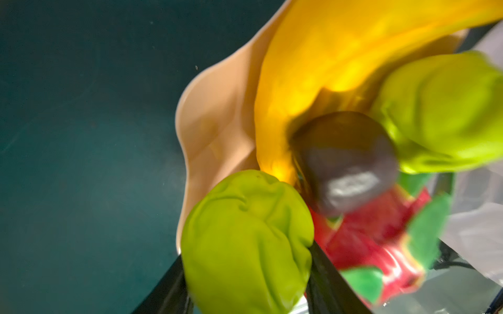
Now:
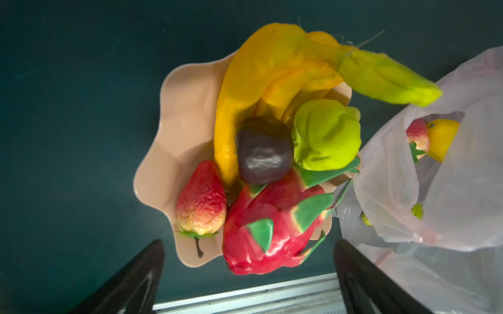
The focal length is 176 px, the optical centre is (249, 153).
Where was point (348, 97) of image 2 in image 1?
[461, 38]
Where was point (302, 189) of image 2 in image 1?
[405, 201]
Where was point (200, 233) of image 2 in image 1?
hidden
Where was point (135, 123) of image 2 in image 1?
[155, 157]
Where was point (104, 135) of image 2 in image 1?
[126, 182]
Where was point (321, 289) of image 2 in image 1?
hidden
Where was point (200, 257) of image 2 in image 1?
hidden
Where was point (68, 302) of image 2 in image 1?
out of view
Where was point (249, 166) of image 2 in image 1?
[333, 201]
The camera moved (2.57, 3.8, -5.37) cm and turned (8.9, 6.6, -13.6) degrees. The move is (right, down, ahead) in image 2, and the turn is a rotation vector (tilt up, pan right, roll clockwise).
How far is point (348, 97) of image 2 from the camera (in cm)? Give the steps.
Match in image 1: (461, 38)
Lens distortion: small, but non-square pixels can throw off triangulation
Estimated depth ≈ 18.8 cm
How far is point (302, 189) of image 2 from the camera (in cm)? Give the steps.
Match in image 1: (405, 201)
Lens distortion: small
Corrected for the turn = (405, 201) rotated by (-8.9, -6.6, 13.6) degrees = (363, 259)
Parallax in y = 259 - 189 = 70 px
Pixels from centre = 259 - 153 = 106 px
Depth = (focal length * move down - pixels from centre * move ahead) / parallax = (176 * 3.8 - 106 * (-5.37)) / 70 = (668.8 - (-569.22)) / 70 = 1238.02 / 70 = 17.7 cm
